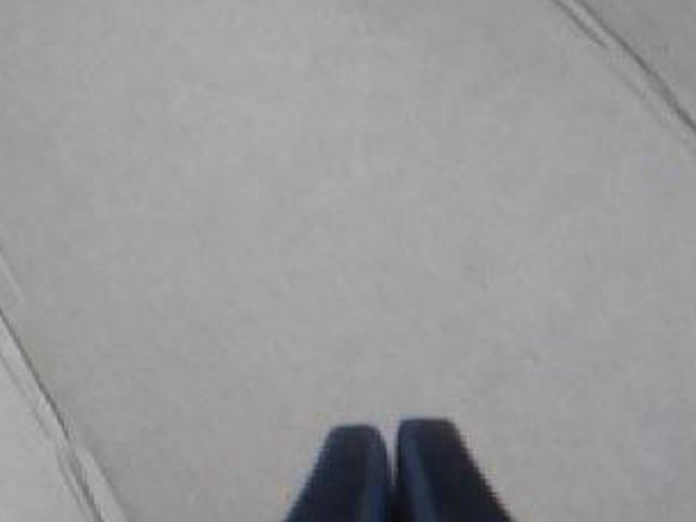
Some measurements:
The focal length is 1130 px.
(1) the brown box at column 344, row 129 further than 150 millimeters from cam
Reply YES or NO.
Solution: YES
(2) point column 312, row 319 further than 100 millimeters from cam
Reply YES or NO.
Solution: YES
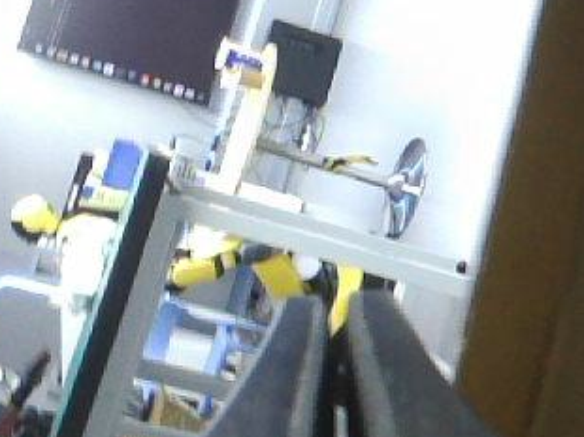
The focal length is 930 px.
(3) point column 355, row 366 further than 160 millimeters from cam
Reply YES or NO.
Solution: NO
(4) point column 243, row 226 further than 800 millimeters from cam
Reply YES or NO.
Solution: YES
